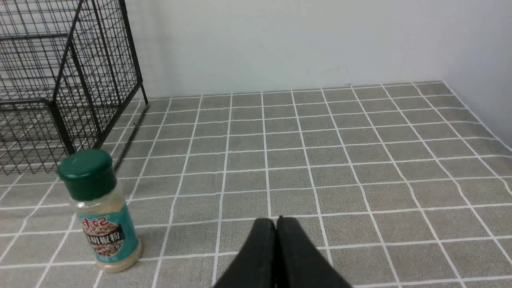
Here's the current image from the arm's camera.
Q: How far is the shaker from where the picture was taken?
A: 26.6 centimeters
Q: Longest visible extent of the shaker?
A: 10.4 centimeters
